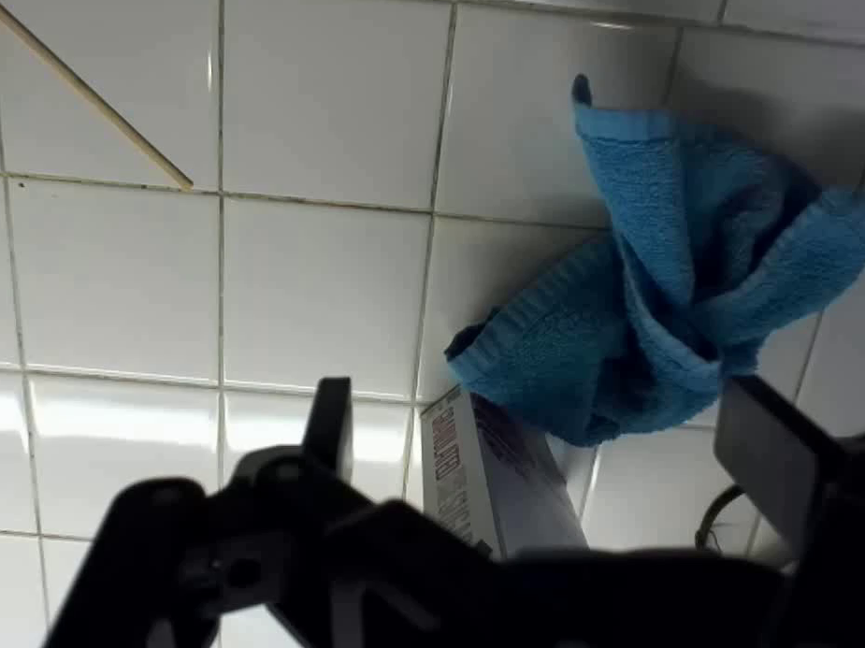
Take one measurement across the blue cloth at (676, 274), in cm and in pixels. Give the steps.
Real span ≈ 16.4 cm
Opposite edges: (596, 443), (741, 139)
Span in pixels = √((741 - 596)² + (443 - 139)²) = 337 px
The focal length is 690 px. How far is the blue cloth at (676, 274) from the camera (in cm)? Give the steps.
Distance from the camera = focal length × real span / span in pixels = 690 × 16.4 / 337 = 33.6 cm
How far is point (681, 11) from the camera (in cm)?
33.0
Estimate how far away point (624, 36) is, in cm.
33.4
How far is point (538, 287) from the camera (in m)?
0.34
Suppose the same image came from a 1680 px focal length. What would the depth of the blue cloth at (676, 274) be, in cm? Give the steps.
Distance from the camera = focal length × real span / span in pixels = 1680 × 16.4 / 337 = 81.8 cm
